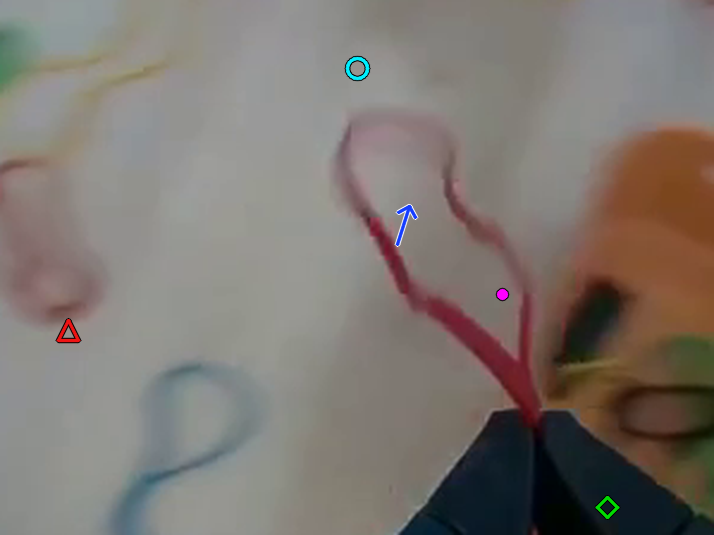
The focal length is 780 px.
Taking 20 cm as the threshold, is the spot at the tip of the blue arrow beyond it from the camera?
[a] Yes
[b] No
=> [a]
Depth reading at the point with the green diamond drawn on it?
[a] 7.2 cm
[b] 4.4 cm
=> [a]
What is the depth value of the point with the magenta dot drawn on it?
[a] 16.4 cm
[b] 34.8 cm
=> [b]
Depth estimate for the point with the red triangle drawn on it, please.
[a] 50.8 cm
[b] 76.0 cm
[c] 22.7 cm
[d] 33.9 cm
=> [d]
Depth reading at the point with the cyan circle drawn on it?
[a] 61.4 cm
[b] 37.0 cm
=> [b]
